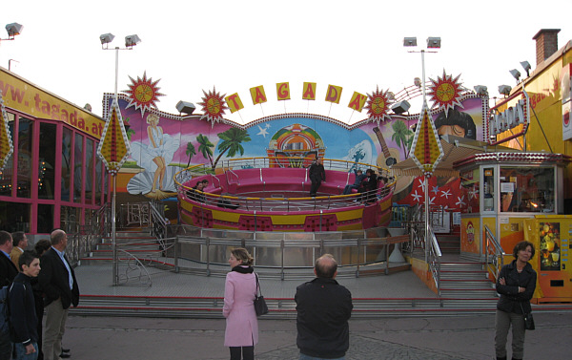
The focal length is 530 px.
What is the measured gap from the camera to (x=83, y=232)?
713 inches

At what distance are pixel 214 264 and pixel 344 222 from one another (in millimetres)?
4582

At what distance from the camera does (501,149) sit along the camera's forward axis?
649 inches

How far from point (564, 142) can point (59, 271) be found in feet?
54.8

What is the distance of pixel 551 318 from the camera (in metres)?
11.0

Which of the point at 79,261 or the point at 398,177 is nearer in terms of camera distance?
the point at 79,261

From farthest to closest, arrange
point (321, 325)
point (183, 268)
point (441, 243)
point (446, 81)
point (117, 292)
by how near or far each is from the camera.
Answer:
point (446, 81) → point (441, 243) → point (183, 268) → point (117, 292) → point (321, 325)

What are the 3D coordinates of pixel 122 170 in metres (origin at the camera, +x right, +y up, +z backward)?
(-7.94, 0.46, -25.83)

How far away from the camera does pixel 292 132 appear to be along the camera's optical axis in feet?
87.1

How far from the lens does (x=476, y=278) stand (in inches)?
520

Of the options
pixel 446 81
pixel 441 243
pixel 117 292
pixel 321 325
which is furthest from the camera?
pixel 446 81

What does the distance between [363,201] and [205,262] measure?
5.86 m

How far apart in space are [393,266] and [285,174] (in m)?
10.2

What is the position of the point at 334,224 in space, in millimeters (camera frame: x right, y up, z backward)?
(1561, -1453, -17250)

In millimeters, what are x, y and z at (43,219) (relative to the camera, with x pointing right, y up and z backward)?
(-7961, -1282, -17453)

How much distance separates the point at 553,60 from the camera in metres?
18.6

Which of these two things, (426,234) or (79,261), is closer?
(426,234)

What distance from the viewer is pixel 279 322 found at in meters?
10.6

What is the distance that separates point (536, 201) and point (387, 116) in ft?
42.9

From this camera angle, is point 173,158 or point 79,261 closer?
point 79,261

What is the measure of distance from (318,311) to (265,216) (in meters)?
12.6

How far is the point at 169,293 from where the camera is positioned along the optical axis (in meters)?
11.9

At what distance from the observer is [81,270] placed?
49.7 ft
